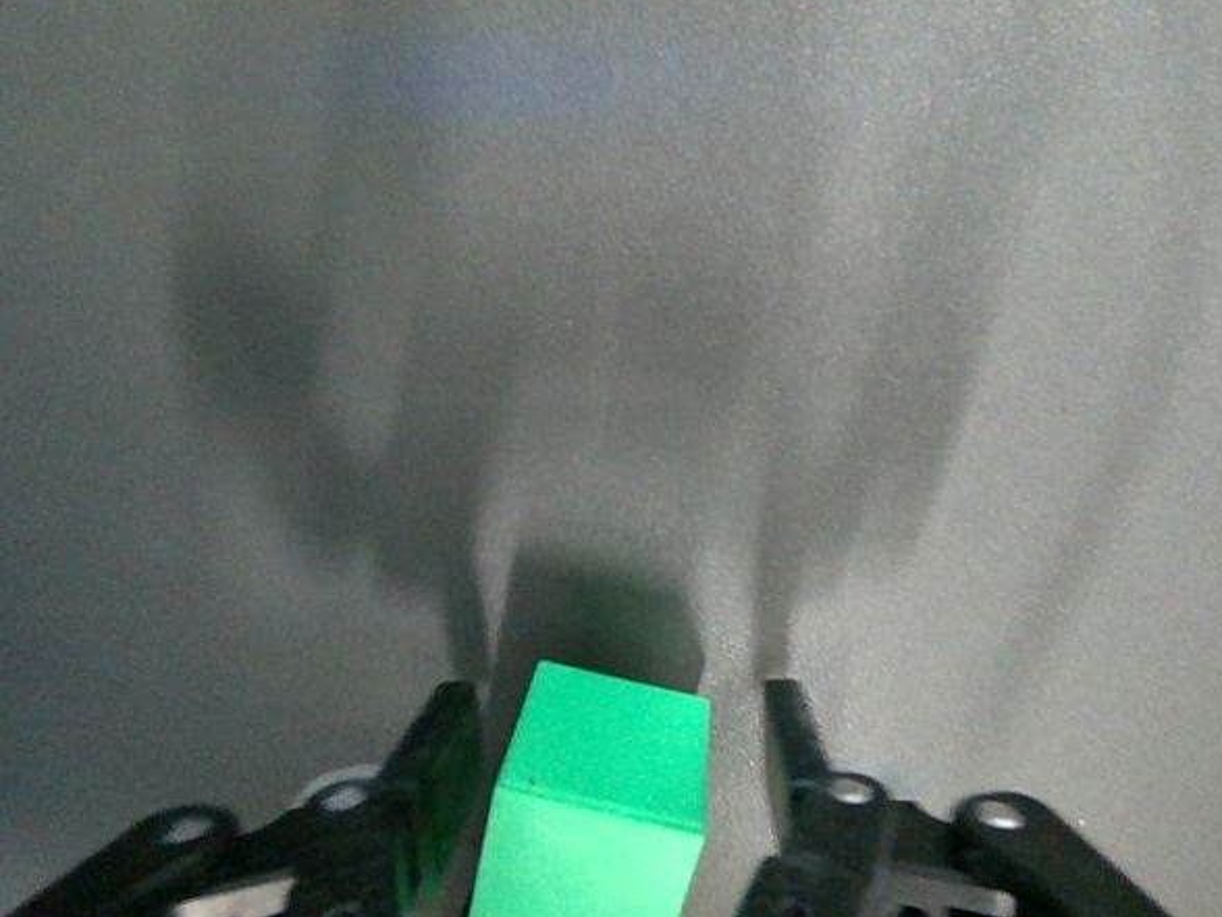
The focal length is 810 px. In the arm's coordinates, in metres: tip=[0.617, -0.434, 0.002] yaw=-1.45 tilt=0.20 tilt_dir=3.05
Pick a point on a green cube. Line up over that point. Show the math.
Green cube: pixel (597, 816)
Where the gripper would land: (620, 756)
Error right in the image: about 0.000 m
Error up in the image: about 0.014 m (measured in the arm's xy plane; from this camera angle, the point appears below the landing spot)
Image right, in the arm's axes = (cos(yaw), sin(yaw)) = (cos(-1.45), sin(-1.45)) = (0.121, -0.993)
Image up, in the arm's axes = (-sin(yaw), cos(yaw)) = (0.993, 0.121)
Move = error right * image right + error up * image up = 0.000 * (0.121, -0.993) + 0.014 * (0.993, 0.121) = (0.014, 0.002) m
New position = tip + move = (0.617, -0.434) + (0.014, 0.002) = (0.631, -0.432) m
Distance to move = sqrt(0.014^2 + 0.002^2) = 0.014 m
Lined up before the move (within 0.02 m)? 0.014 < 0.02, so yes
